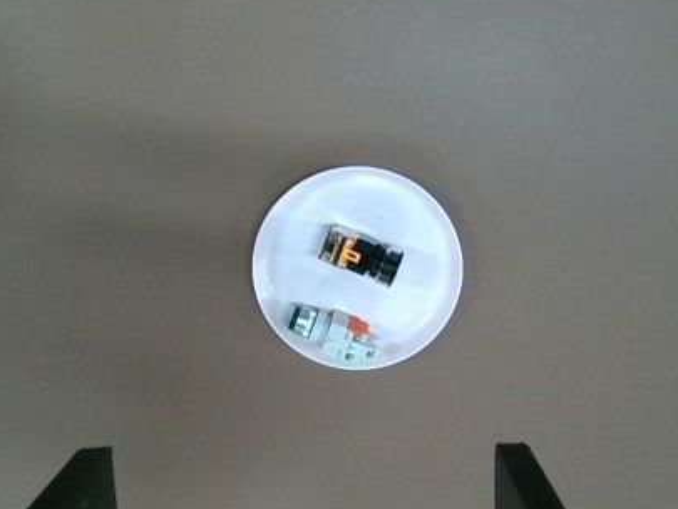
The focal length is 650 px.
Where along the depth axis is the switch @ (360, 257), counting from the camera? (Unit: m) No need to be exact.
0.55
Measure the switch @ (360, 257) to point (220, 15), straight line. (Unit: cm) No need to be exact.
24
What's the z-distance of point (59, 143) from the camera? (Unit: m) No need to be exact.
0.57
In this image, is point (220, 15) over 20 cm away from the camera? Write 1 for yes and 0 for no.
1
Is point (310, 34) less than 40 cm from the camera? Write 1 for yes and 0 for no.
0
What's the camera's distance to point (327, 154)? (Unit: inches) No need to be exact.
22
